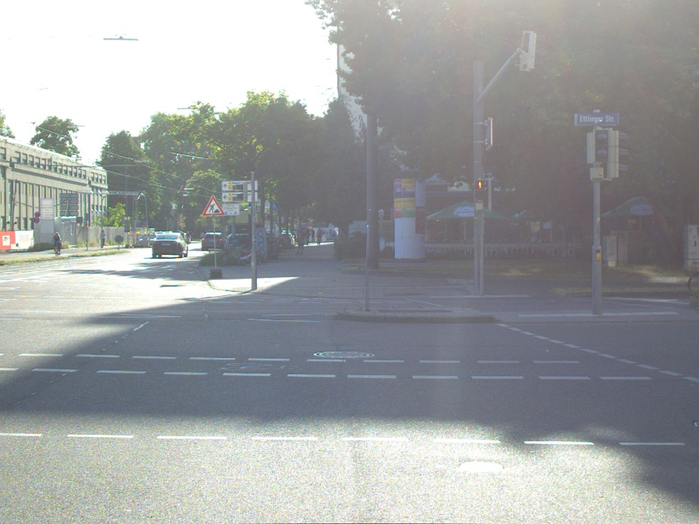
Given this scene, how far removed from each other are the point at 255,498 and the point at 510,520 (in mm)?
1562

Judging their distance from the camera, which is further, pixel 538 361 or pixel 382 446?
pixel 538 361

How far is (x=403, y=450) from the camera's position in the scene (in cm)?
1104

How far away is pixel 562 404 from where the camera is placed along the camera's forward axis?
46.6 feet

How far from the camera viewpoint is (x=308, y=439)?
38.2 ft

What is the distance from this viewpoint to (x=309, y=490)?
934cm

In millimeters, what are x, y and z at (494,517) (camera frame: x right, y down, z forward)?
(824, 1443, 8519)

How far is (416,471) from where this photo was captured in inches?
393

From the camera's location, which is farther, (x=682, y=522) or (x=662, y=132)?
(x=662, y=132)

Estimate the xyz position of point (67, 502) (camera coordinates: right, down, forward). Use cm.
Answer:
(-163, 139, 868)

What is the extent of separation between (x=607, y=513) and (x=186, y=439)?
12.6 ft

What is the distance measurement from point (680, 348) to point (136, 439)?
407 inches

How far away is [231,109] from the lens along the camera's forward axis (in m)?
79.8

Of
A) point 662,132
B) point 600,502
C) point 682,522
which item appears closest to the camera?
point 682,522

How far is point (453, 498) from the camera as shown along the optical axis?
9153 mm

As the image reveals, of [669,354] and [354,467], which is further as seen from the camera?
[669,354]

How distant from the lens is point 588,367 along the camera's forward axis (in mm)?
17680

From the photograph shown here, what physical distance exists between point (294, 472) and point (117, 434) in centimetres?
225

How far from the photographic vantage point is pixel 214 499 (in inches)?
347

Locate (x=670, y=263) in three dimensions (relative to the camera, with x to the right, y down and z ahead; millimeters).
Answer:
(10444, 30, 48706)

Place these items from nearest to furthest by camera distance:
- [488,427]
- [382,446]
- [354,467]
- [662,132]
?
[354,467]
[382,446]
[488,427]
[662,132]

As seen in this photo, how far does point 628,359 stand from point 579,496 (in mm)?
9673

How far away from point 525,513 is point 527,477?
47.8 inches
